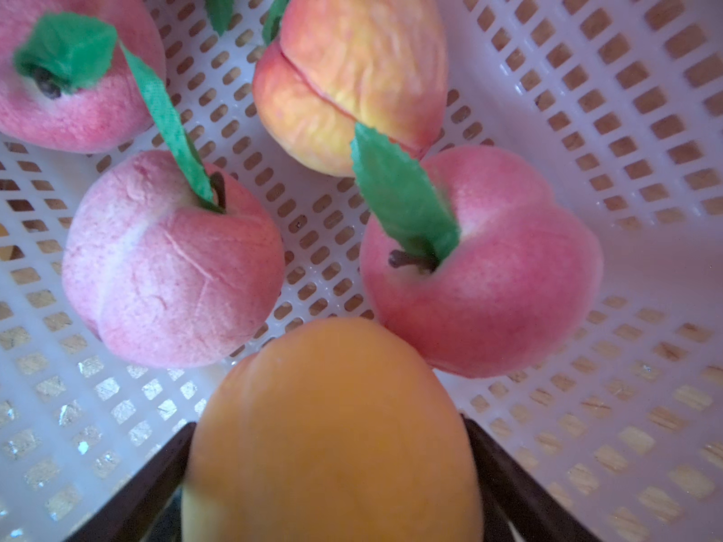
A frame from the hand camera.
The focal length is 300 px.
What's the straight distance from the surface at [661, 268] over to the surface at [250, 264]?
0.162 metres
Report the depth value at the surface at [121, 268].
0.084 metres
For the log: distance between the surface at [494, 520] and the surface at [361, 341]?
0.053 metres
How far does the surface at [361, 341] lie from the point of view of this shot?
0.082 metres
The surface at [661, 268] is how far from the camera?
0.136 metres
